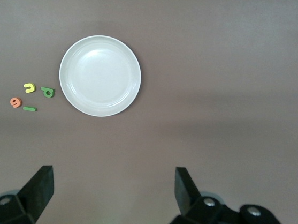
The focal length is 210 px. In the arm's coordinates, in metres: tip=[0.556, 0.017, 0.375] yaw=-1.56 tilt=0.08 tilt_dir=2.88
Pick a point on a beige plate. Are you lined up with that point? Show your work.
Beige plate: at (100, 75)
Where the gripper would land: (126, 91)
Offset right in the picture ≈ -0.067 m
Offset up in the picture ≈ 0.040 m
Picture right, in the arm's axes = (cos(yaw), sin(yaw)) = (cos(-1.56), sin(-1.56)) = (0.011, -1.000)
Picture up, in the arm's axes = (-sin(yaw), cos(yaw)) = (1.000, 0.011)
Move = offset right × picture right + offset up × picture up = -0.067 × (0.011, -1.000) + 0.040 × (1.000, 0.011) = (0.039, 0.067) m
New position = tip + move = (0.556, 0.017) + (0.039, 0.067) = (0.595, 0.084) m
Distance to move = √(0.039² + 0.067²) = 0.078 m
Lined up (within 0.02 m)? 0.078 ≥ 0.02, so no
